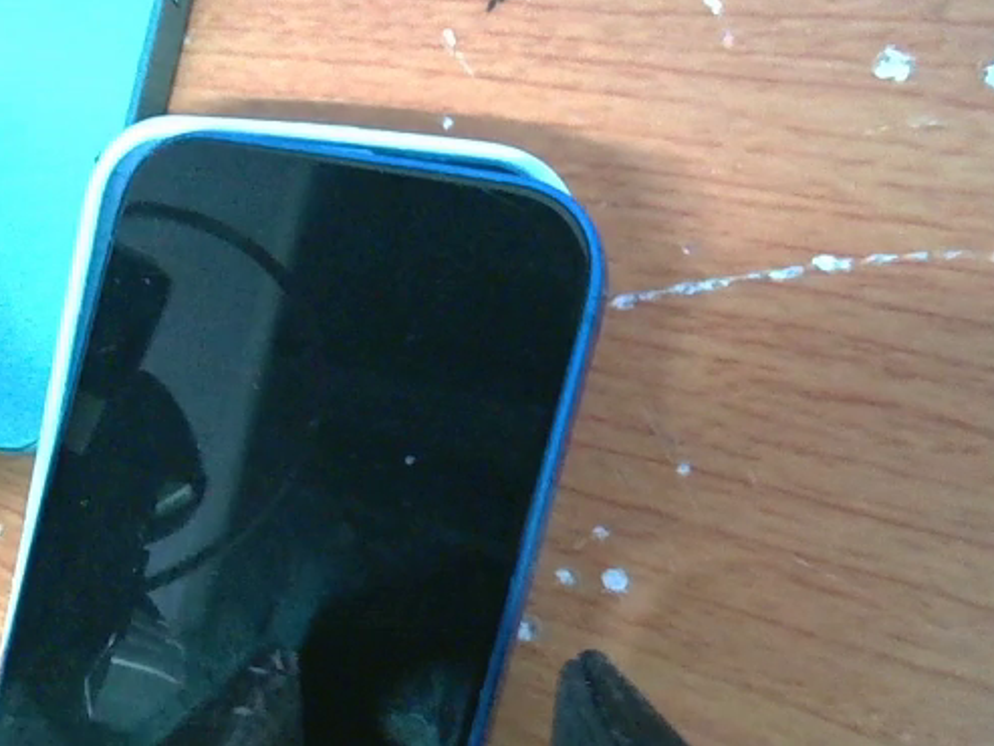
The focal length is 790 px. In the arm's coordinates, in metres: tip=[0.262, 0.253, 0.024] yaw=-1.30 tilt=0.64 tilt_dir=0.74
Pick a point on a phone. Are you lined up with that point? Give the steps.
Phone: at (327, 329)
Spot straight below the gripper: (434, 680)
Gap right in the picture ≈ -0.013 m
Gap up in the picture ≈ 0.044 m
Picture right, in the arm's axes = (cos(yaw), sin(yaw)) = (cos(-1.30), sin(-1.30)) = (0.267, -0.964)
Picture up, in the arm's axes = (-sin(yaw), cos(yaw)) = (0.964, 0.267)
Move = gap right × picture right + gap up × picture up = -0.013 × (0.267, -0.964) + 0.044 × (0.964, 0.267) = (0.039, 0.024) m
Target = tip + move = (0.262, 0.253) + (0.039, 0.024) = (0.301, 0.277) m
Length of the move = √(0.039² + 0.024²) = 0.046 m
Lined up (within 0.02 m)? 0.046 ≥ 0.02, so no
